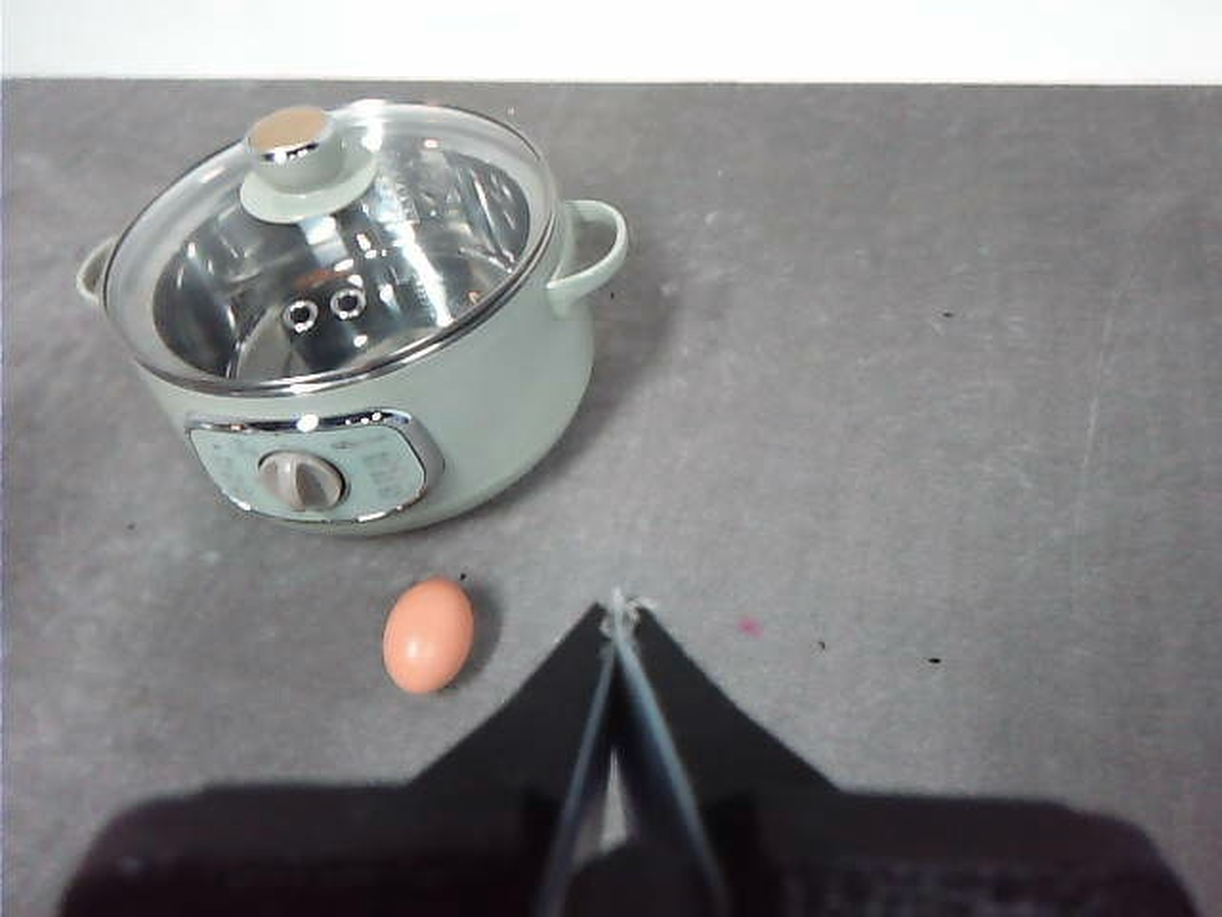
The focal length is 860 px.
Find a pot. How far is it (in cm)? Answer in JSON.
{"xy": [413, 413], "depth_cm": 40.6}
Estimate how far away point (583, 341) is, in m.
0.49
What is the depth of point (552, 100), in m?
0.76
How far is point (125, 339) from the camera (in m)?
0.42
